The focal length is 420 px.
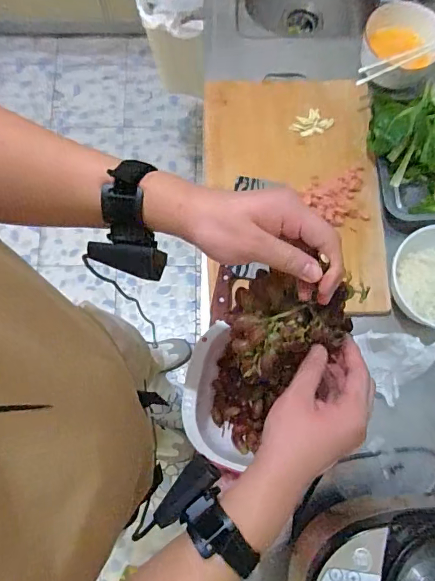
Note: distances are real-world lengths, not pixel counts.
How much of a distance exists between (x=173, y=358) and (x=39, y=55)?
4.718 feet

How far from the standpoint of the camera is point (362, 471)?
0.692m

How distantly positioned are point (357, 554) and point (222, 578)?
21.8 centimetres

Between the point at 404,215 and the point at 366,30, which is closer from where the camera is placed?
the point at 404,215

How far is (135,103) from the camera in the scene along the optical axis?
1.920 meters

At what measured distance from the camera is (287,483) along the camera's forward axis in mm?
349

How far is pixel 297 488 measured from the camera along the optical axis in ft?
1.153

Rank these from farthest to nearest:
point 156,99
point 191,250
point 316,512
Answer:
1. point 156,99
2. point 191,250
3. point 316,512

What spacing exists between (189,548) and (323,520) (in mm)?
372

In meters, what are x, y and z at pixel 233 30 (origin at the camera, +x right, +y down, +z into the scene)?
(0.035, -0.572, 1.002)

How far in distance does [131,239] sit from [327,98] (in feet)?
2.192

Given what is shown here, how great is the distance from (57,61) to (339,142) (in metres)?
1.554

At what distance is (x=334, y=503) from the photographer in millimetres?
657

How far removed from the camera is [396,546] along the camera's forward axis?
19.62 inches

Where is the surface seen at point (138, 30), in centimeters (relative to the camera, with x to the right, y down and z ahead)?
(-33.5, -109.2, 191.2)

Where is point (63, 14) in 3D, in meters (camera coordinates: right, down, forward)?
(-0.627, -1.112, 1.839)

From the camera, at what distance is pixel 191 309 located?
1.626 m

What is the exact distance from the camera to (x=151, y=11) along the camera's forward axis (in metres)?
1.048

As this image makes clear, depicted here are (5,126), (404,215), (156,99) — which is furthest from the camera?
(156,99)

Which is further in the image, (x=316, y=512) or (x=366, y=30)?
(x=366, y=30)

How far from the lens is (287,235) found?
357 millimetres

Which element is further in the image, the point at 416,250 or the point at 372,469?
the point at 416,250

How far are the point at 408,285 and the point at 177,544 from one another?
1.925ft
